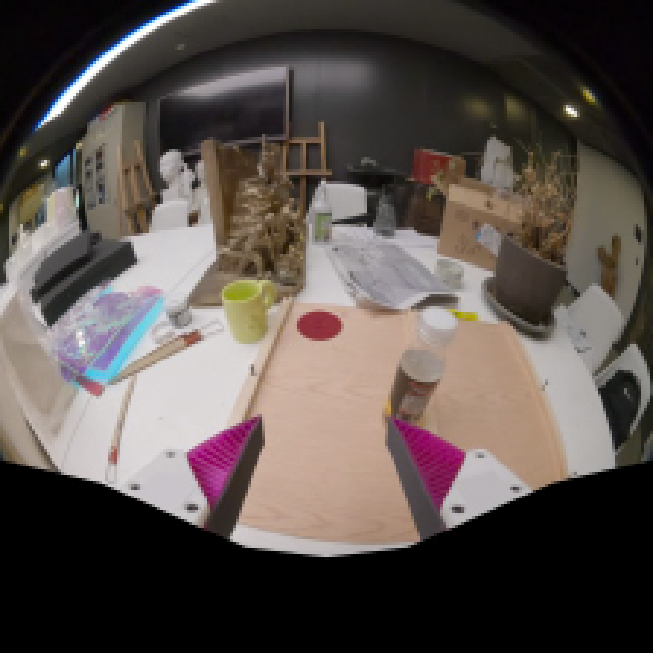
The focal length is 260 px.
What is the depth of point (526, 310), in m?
0.537
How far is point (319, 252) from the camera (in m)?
0.848
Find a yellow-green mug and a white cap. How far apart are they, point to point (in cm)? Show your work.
Yellow-green mug: pixel (249, 322), depth ~ 46.3 cm
White cap: pixel (435, 325), depth ~ 24.8 cm
Offset across the image ~ 26.0 cm
Depth offset = 46.3 - 24.8 = 21.5 cm
Total distance = sqrt(offset across the image**2 + depth offset**2) = sqrt(26.0**2 + 21.5**2) = 33.7 cm
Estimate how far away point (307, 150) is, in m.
1.937
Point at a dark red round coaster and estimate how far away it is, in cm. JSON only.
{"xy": [319, 325], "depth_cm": 54.3}
